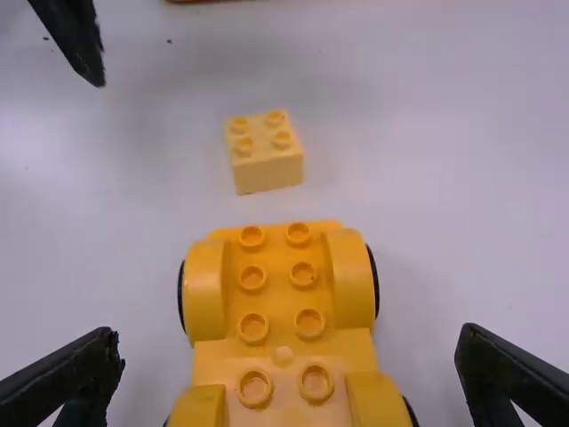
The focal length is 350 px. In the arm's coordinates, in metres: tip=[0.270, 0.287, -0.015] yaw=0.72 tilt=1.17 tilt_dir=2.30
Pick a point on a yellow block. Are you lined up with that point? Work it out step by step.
Yellow block: pixel (279, 302)
Where the gripper would land if lowered vertically: (288, 350)
Gap right in the picture: about -0.002 m
Gap up in the picture: about 0.015 m
Picture right, in the arm's axes = (cos(yaw), sin(yaw)) = (cos(0.72), sin(0.72)) = (0.752, 0.659)
Picture up, in the arm's axes = (-sin(yaw), cos(yaw)) = (-0.659, 0.752)
Move = gap right * picture right + gap up * picture up = -0.002 * (0.752, 0.659) + 0.015 * (-0.659, 0.752) = (-0.011, 0.010) m
Goal = tip + move = (0.270, 0.287) + (-0.011, 0.010) = (0.259, 0.297) m
Length of the move = sqrt((-0.011)^2 + 0.010^2) = 0.015 m
Lined up (within 0.02 m)? 0.015 < 0.02, so yes
